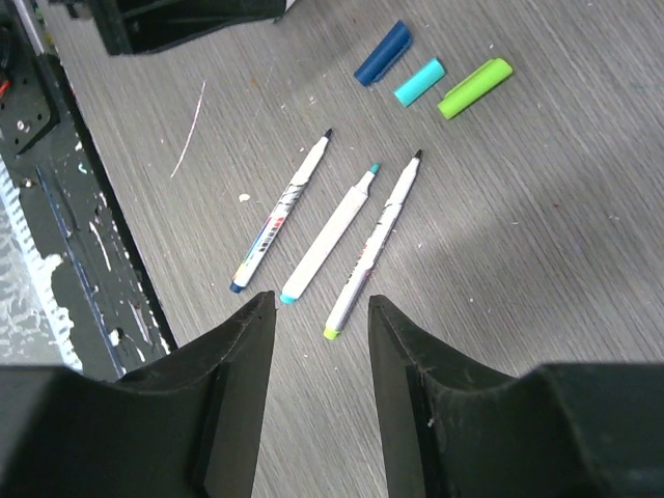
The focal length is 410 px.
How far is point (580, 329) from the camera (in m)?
0.222
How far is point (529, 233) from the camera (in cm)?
23.0
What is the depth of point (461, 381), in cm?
6.9
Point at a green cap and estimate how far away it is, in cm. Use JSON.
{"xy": [492, 73], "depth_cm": 22.4}
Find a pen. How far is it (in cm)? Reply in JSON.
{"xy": [369, 253], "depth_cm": 25.9}
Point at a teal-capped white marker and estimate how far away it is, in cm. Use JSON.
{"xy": [356, 197], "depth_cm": 26.0}
